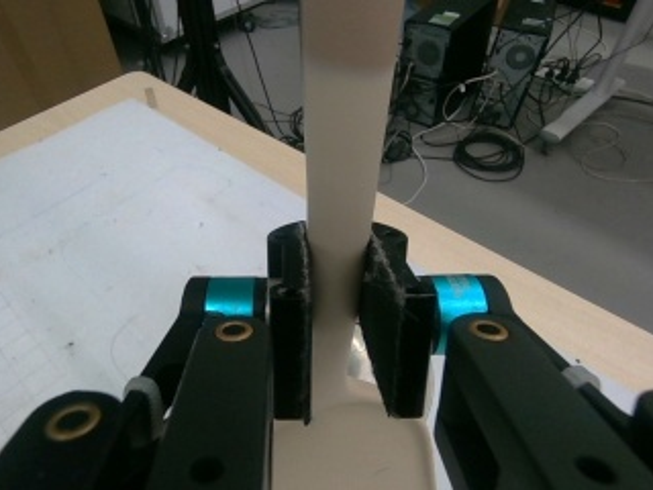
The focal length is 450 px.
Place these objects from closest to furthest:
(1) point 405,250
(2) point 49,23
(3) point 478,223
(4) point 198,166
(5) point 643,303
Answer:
(1) point 405,250
(4) point 198,166
(5) point 643,303
(3) point 478,223
(2) point 49,23

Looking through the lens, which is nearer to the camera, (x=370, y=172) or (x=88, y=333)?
(x=370, y=172)

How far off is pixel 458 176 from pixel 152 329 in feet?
4.191

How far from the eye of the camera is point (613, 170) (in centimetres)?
147.0

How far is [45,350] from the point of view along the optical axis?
327 millimetres

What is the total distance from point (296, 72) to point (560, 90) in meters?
1.057

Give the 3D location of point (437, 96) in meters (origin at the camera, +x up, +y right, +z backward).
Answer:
(0.509, 0.378, -1.560)

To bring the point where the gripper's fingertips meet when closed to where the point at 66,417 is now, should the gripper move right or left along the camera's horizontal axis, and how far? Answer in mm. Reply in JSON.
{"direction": "left", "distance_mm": 31}

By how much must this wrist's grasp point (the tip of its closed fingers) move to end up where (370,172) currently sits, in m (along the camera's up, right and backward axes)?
(0.020, 0.010, 0.026)

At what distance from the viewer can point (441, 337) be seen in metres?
0.081

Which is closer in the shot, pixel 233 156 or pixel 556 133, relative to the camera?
pixel 233 156

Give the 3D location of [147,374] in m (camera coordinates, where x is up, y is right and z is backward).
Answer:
(-0.020, -0.028, -0.067)

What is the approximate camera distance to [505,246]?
1.257 metres

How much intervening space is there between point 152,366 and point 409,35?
1.604 meters

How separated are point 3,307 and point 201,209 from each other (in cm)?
19.3

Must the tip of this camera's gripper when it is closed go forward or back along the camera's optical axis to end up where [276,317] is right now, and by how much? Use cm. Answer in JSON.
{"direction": "back", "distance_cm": 3.4}

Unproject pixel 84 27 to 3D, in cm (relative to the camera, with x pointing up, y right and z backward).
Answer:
(81.3, -90.2, -157.1)

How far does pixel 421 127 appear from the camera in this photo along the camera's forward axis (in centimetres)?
165.0

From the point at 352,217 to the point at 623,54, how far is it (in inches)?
72.59

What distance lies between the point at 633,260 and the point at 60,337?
4.401 feet

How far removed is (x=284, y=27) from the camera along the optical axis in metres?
2.307

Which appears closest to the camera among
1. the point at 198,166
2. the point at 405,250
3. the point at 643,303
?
the point at 405,250

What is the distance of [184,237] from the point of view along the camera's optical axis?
409 millimetres

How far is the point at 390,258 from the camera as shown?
9.2 cm

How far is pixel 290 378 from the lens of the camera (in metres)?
0.081

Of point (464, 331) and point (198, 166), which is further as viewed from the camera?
point (198, 166)

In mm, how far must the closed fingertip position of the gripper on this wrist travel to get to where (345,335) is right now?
20
